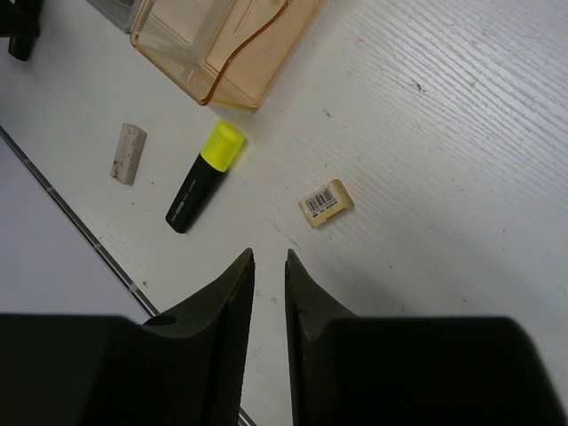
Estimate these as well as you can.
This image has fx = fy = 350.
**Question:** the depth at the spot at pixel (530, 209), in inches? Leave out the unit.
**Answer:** 7.9

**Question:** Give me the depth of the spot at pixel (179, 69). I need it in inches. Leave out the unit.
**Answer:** 9.6

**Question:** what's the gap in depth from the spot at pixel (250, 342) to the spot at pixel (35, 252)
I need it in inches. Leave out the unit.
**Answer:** 4.8

